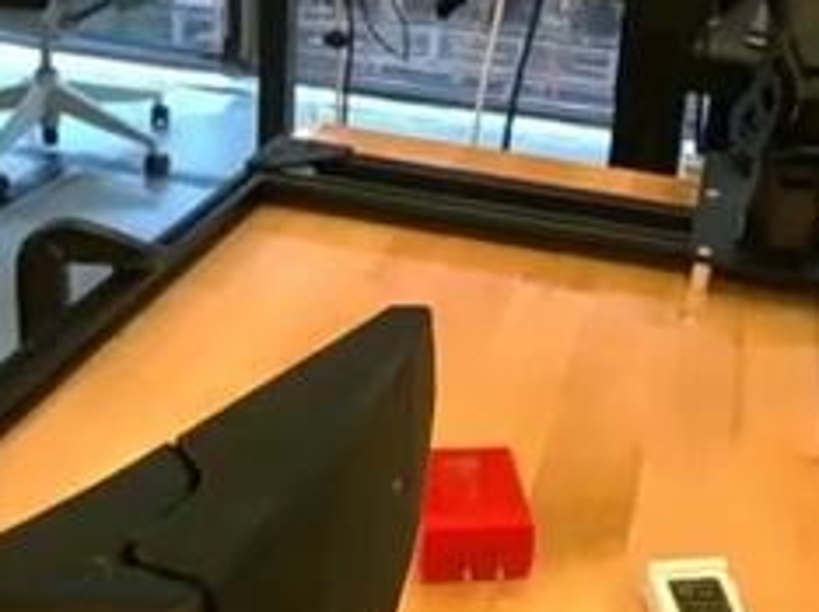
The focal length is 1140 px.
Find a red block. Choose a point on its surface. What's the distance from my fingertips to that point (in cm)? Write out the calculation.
Where the fingertips would meet: at (676, 356), depth ~ 11.0 cm
Red block: at (477, 533), depth ~ 46.4 cm
Forward = object depth - fingertip depth = 46.4 - 11.0 = 35.4 cm
Right of the fingertips ~ -4.8 cm
Down from the fingertips ~ 13.5 cm
Distance = sqrt(forward**2 + right**2 + down**2) = sqrt(35.4**2 + (-4.8)**2 + 13.5**2) = 38.2 cm
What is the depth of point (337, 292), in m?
0.70
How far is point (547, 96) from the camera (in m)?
3.18
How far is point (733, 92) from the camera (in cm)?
113.9
